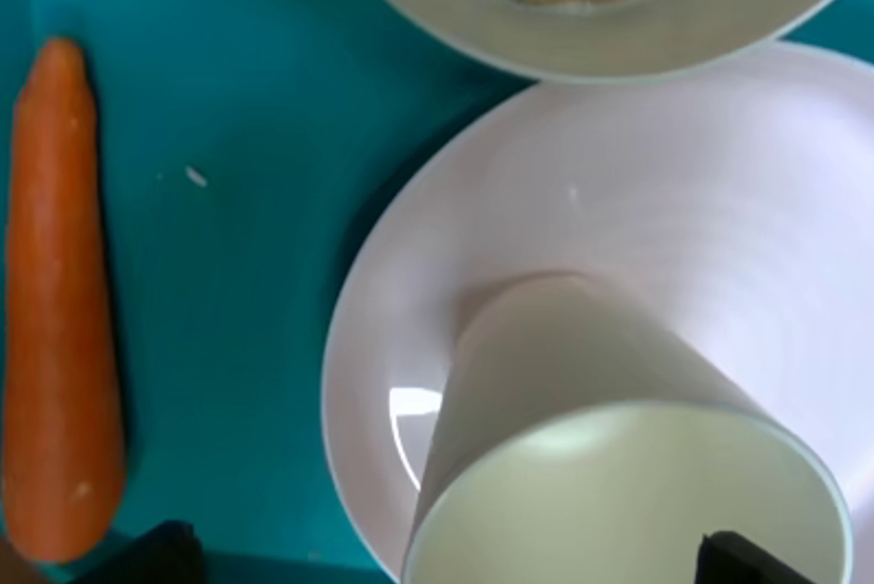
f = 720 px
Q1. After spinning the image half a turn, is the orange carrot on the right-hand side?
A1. Yes.

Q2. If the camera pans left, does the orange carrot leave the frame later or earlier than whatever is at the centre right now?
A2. Later.

